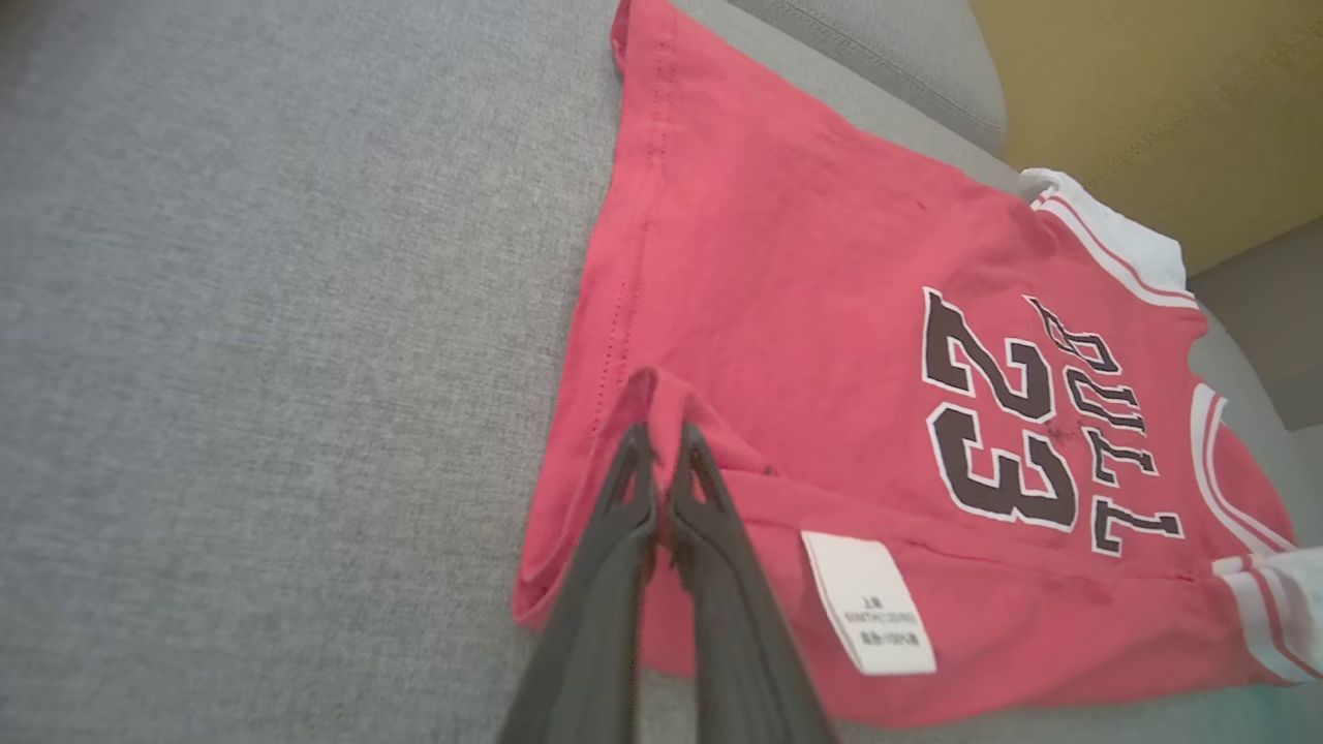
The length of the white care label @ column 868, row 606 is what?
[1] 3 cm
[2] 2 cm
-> [1] 3 cm
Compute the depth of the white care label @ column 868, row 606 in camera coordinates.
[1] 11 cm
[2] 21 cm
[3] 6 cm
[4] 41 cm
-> [1] 11 cm
